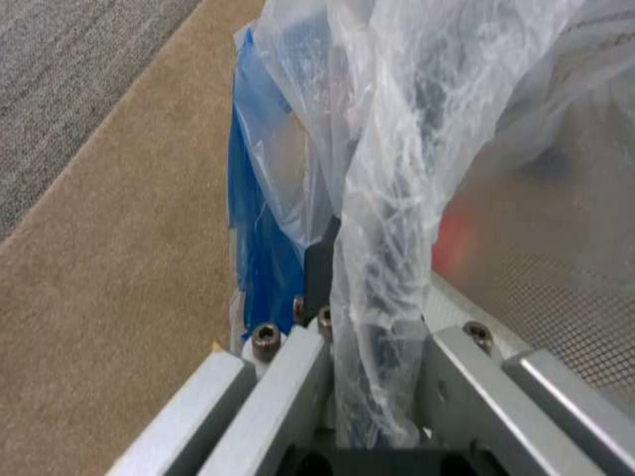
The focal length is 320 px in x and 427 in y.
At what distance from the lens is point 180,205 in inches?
18.38

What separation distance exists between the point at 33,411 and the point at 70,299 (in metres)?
0.098

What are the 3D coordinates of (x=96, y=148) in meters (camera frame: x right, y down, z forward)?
(-0.316, -0.099, 0.458)

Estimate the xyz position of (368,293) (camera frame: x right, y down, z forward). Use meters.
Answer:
(0.014, 0.011, 0.090)

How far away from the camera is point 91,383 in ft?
1.232

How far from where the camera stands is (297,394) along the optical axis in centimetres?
7.6

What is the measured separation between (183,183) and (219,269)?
0.115 m

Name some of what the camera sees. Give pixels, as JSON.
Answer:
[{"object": "trash bin", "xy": [265, 258]}, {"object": "crinkled white bag", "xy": [397, 166]}]

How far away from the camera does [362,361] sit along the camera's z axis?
0.090 metres

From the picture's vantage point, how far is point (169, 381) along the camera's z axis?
15.67 inches

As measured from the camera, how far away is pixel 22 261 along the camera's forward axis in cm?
39.3

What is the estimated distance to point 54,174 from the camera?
17.14 inches

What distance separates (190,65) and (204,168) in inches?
6.04

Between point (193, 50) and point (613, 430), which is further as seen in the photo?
point (193, 50)

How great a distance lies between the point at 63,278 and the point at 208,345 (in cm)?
18.8

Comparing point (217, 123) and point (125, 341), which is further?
point (217, 123)

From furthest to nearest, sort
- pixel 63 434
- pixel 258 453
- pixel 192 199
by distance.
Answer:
pixel 192 199
pixel 63 434
pixel 258 453

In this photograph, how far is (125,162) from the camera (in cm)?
46.3
